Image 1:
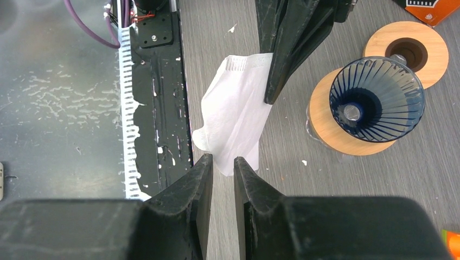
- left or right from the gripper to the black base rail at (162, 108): left
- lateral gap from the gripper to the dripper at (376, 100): right 0.20 metres
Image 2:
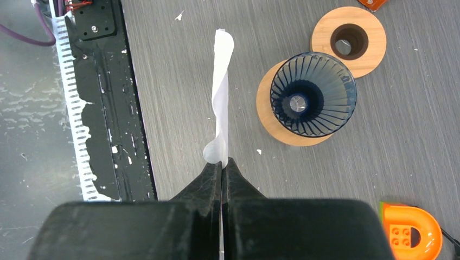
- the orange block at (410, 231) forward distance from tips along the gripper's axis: 0.03 metres
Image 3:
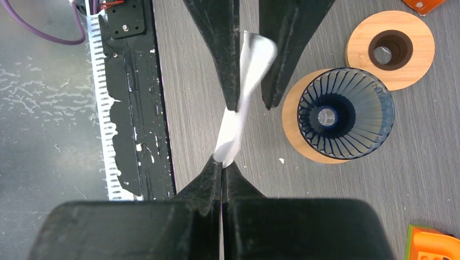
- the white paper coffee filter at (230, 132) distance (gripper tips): 0.03 metres
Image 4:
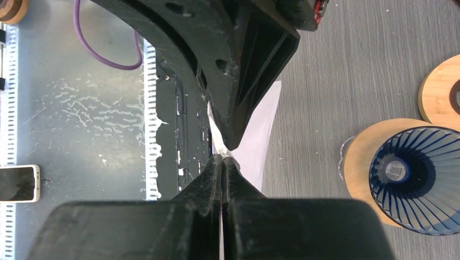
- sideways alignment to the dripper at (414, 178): right 0.21 metres
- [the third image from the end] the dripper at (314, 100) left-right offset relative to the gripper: right 0.12 metres
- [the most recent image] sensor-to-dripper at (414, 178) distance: 0.26 metres
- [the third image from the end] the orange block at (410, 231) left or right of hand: right
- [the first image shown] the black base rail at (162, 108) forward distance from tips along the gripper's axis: 0.24 metres
